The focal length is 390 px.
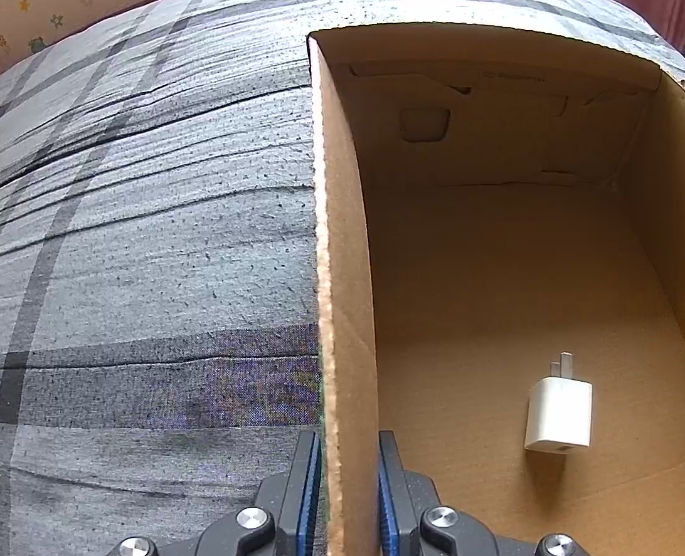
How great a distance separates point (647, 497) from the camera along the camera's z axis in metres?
0.131

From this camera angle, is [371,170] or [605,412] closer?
[605,412]

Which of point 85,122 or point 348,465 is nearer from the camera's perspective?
point 348,465

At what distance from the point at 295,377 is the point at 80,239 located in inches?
8.57

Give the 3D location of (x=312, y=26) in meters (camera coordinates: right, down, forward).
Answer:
(-0.037, -0.335, 0.430)

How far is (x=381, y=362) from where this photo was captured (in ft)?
0.611

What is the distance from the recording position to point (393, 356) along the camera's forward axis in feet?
0.614

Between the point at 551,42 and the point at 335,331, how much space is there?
203 millimetres

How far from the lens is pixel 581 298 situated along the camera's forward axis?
0.197 metres

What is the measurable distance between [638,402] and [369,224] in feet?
0.622

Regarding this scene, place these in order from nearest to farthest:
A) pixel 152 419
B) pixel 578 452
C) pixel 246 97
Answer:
1. pixel 578 452
2. pixel 152 419
3. pixel 246 97

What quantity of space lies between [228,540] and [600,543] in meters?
0.177

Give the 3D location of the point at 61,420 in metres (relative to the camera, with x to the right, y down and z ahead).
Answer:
(-0.172, 0.078, 0.177)

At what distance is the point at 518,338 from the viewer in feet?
0.612

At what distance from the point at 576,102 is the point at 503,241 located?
0.349 ft

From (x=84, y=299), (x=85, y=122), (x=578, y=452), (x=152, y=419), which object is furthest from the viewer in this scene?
(x=85, y=122)

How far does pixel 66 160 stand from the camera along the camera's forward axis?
1.099 ft

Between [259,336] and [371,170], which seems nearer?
[259,336]

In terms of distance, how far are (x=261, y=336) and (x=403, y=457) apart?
0.310ft

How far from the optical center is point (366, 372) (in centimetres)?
10.0

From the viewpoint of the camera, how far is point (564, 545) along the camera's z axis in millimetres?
57

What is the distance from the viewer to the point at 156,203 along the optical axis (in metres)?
0.271

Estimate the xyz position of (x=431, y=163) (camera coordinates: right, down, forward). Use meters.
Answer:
(0.056, -0.074, 0.236)
